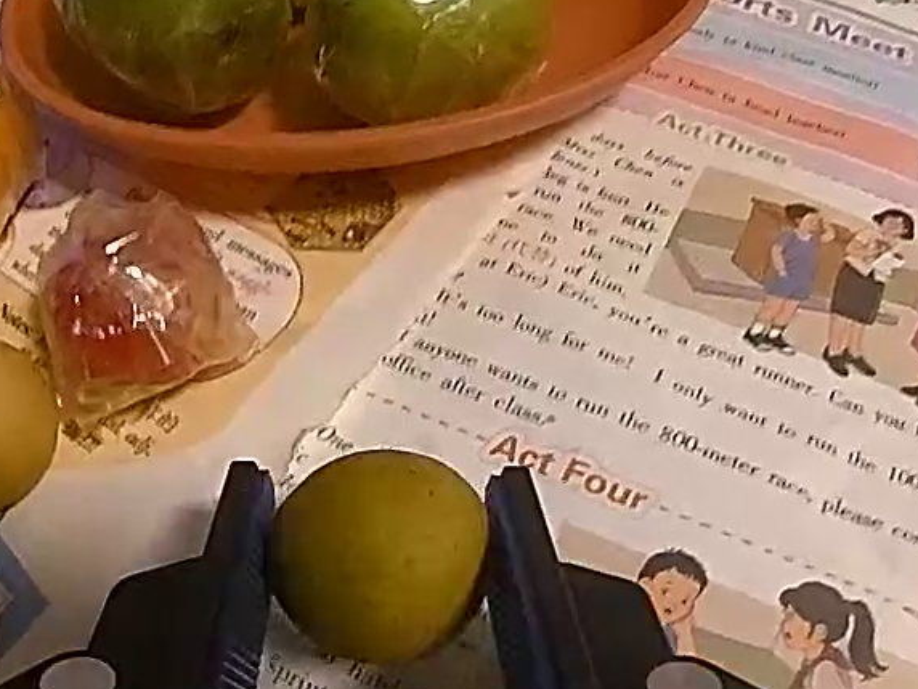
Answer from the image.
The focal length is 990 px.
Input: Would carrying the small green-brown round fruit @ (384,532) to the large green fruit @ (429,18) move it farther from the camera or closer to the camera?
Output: farther
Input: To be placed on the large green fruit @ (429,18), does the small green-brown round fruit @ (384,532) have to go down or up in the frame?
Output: up
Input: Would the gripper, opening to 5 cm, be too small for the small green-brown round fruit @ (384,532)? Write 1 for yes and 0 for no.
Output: 0
